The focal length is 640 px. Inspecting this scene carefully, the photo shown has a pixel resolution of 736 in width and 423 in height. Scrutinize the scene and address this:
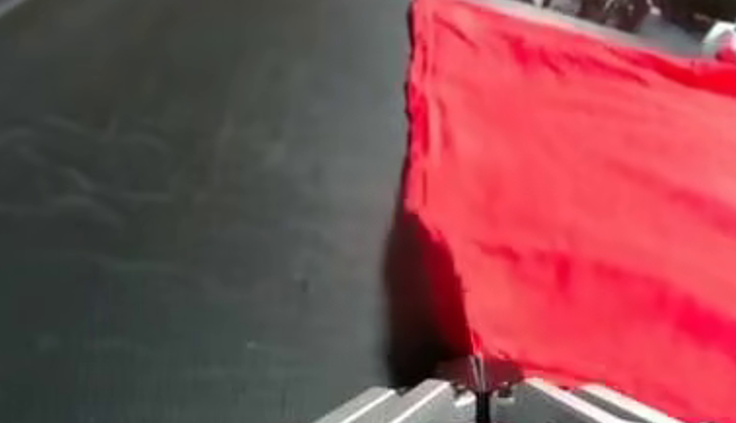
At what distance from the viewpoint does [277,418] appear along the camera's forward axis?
21.3 cm

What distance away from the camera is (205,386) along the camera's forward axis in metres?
0.218

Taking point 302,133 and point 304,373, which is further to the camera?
point 302,133

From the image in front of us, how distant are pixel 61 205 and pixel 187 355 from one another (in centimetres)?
9.2

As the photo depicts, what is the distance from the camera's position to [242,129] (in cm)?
34.2

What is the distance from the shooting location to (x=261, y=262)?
26.9 centimetres

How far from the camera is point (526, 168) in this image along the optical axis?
1.180ft

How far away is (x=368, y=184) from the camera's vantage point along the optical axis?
12.85 inches

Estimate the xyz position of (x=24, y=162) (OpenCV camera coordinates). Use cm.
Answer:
(-14.3, -2.0, 28.9)

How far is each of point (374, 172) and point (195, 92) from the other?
109 mm

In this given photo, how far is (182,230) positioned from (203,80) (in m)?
0.128

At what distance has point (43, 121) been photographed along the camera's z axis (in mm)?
314

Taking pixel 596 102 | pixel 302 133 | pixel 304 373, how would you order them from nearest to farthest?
pixel 304 373 → pixel 302 133 → pixel 596 102

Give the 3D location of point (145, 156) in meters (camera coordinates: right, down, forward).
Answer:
(-0.101, -0.025, 0.308)

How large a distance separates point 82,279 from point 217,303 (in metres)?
0.048

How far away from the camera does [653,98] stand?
477mm

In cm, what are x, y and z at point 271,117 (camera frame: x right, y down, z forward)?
(-5.1, -5.1, 35.6)

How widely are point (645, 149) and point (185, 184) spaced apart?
0.288m

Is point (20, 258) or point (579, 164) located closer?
point (20, 258)

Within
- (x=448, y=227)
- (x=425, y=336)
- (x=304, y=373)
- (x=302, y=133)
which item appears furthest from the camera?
(x=302, y=133)

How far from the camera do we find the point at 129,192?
0.943 feet

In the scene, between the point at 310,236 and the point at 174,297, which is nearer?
the point at 174,297

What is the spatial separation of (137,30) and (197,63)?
0.048 meters
